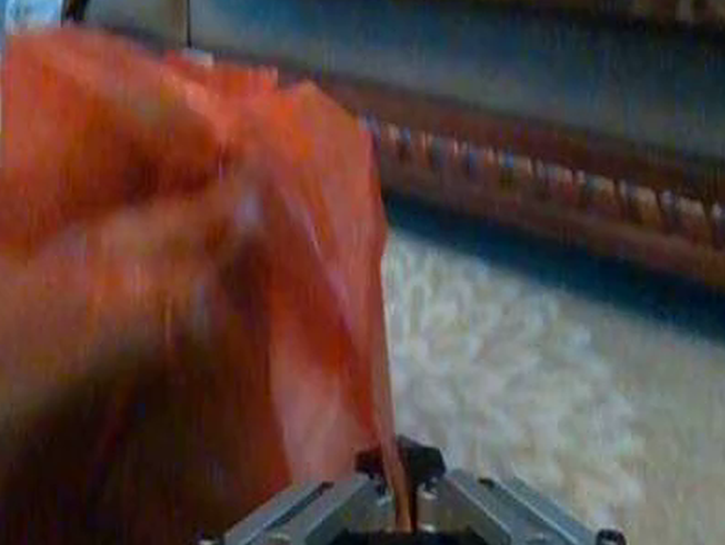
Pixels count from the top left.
(1) Looking at this photo, what's the depth of pixel [707, 339], in inches? Tell me briefly.
Solution: It's about 24.8 in away.
(2) the depth at pixel [628, 210], in inches? Tell me briefly.
Solution: 22.2 in or so.
(3) Pixel [639, 507] is how far from the camera, in inches? Tell me briefly.
Solution: 18.2 in, roughly.
(4) Under 44 in from the camera, pixel [475, 157]?
Solution: yes
